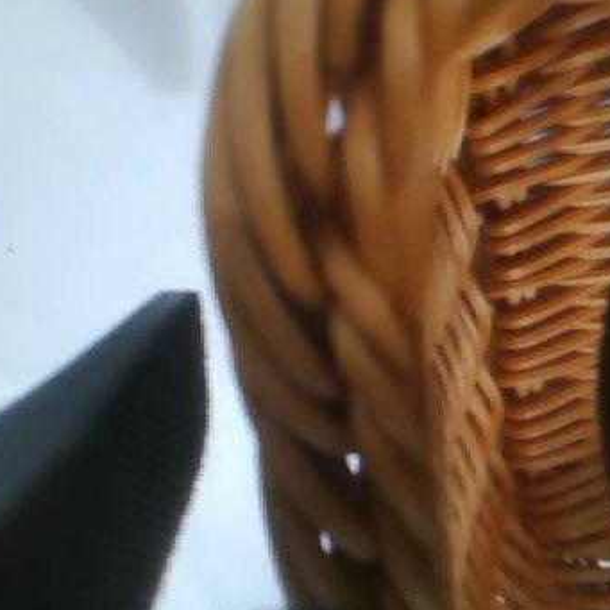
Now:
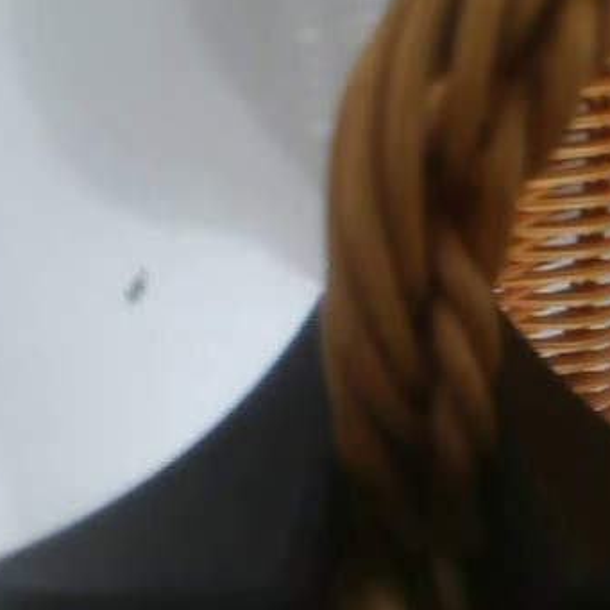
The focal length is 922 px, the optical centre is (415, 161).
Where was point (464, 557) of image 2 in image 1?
on the gripper
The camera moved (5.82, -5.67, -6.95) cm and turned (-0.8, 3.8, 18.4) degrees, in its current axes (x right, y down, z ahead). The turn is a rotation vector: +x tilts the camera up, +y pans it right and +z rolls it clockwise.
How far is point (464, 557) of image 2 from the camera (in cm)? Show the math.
Same point in image 1: it moves with the camera, so can't triangulate
Estimated depth ≈ 8.7 cm
